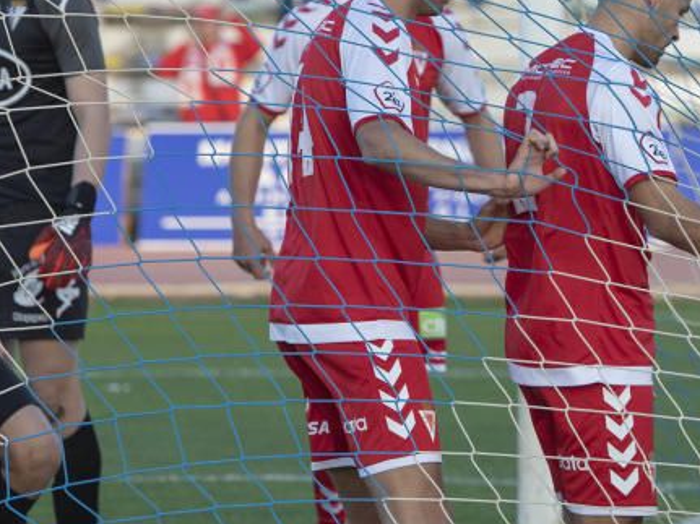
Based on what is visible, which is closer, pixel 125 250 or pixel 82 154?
pixel 82 154

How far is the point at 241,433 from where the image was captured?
19.9 m

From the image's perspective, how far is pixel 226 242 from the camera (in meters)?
31.6

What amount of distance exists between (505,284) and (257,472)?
27.5 feet

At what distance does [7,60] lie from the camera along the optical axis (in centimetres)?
1207

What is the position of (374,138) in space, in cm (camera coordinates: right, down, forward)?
(5, -26, 866)

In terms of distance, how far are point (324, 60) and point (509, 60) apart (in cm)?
429

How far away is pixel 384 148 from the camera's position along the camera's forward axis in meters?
8.63

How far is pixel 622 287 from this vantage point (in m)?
9.03

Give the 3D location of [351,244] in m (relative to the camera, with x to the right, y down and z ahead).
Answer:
(0.00, -0.04, 8.94)

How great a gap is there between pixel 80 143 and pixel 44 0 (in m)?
0.54

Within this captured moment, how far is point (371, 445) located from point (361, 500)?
36cm

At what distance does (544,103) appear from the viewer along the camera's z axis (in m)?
9.19

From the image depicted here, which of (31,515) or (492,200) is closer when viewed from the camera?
(492,200)

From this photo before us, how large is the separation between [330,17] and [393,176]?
1.26ft

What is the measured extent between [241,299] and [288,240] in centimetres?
2217

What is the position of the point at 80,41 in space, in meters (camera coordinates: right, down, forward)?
(-0.77, -0.63, 11.75)

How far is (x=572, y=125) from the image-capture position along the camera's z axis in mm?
9084

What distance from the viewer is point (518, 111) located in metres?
9.28

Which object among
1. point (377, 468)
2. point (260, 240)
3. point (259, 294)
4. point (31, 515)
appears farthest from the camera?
point (259, 294)

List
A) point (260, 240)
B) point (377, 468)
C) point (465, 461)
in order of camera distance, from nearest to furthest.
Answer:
1. point (377, 468)
2. point (260, 240)
3. point (465, 461)

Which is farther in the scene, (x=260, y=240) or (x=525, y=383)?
(x=260, y=240)

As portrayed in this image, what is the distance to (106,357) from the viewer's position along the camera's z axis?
2460 cm
